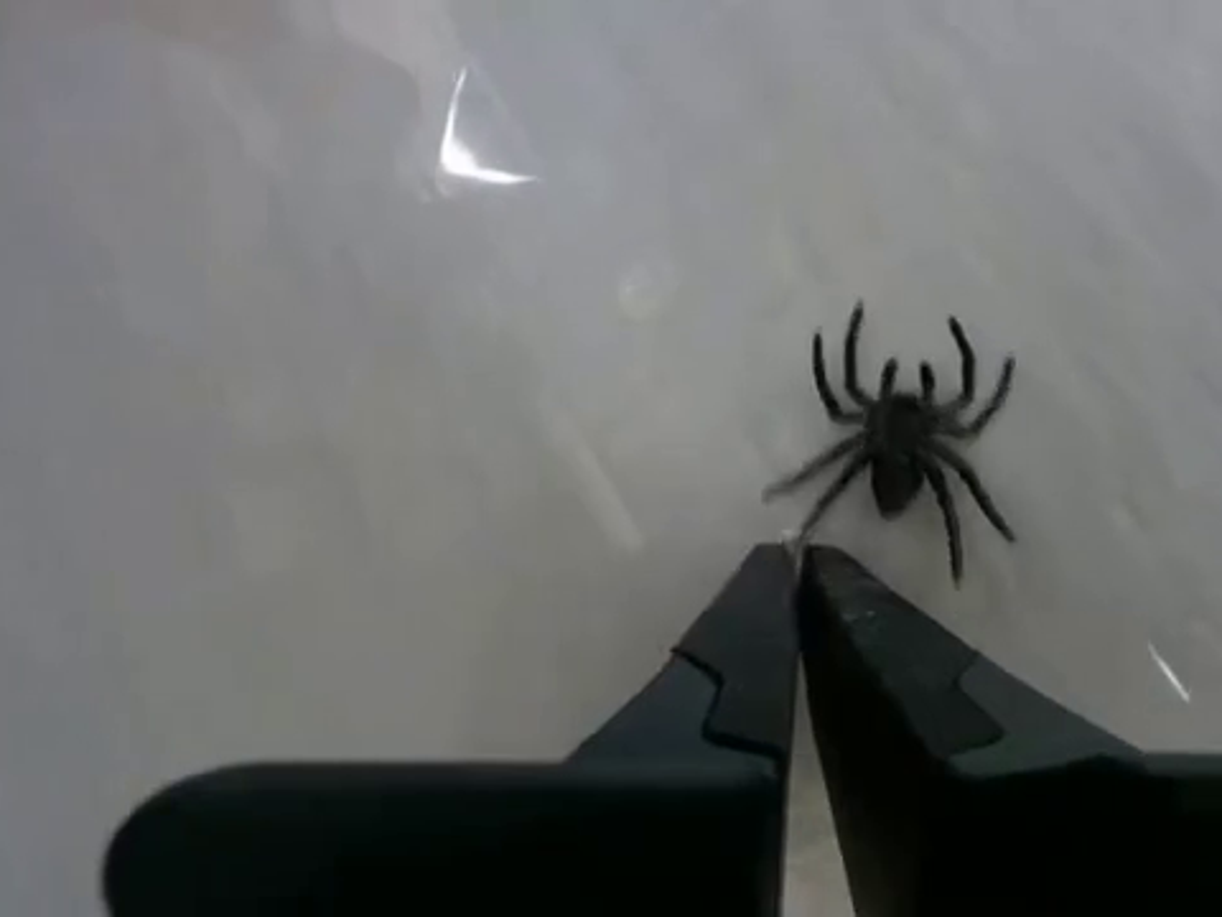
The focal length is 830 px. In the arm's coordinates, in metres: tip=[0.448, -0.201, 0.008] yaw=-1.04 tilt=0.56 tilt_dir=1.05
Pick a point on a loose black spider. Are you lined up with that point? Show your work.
Loose black spider: at (902, 439)
Spot straight below the gripper: (815, 598)
Gap right in the image ≈ 0.013 m
Gap up in the image ≈ 0.020 m
Image right, in the arm's axes = (cos(yaw), sin(yaw)) = (cos(-1.04), sin(-1.04)) = (0.506, -0.862)
Image up, in the arm's axes = (-sin(yaw), cos(yaw)) = (0.862, 0.506)
Move = gap right × image right + gap up × image up = 0.013 × (0.506, -0.862) + 0.020 × (0.862, 0.506) = (0.024, -0.001) m
Goal = tip + move = (0.448, -0.201) + (0.024, -0.001) = (0.472, -0.202) m
Length of the move = √(0.024² + (-0.001)²) = 0.024 m
Lined up (within 0.02 m)? 0.024 ≥ 0.02, so no
